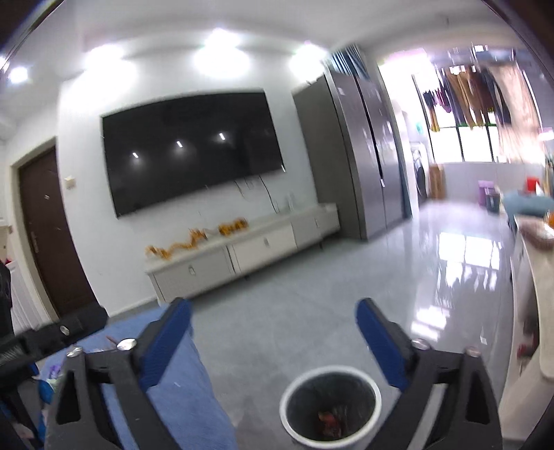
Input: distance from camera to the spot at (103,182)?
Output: approx. 4.1 ft
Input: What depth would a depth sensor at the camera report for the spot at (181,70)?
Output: approx. 4.6 ft
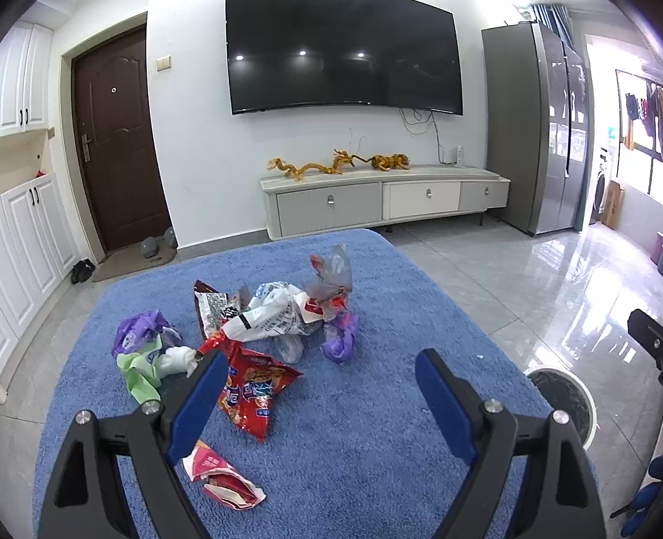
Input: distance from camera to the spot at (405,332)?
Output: approx. 1.0 ft
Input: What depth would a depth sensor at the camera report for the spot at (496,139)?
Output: approx. 5.6 ft
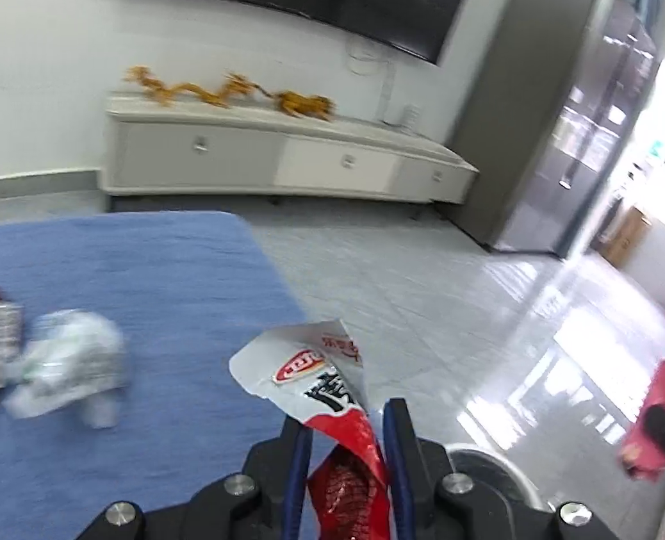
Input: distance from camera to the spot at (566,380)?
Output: approx. 4.4 ft
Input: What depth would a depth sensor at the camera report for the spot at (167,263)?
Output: approx. 1.4 ft
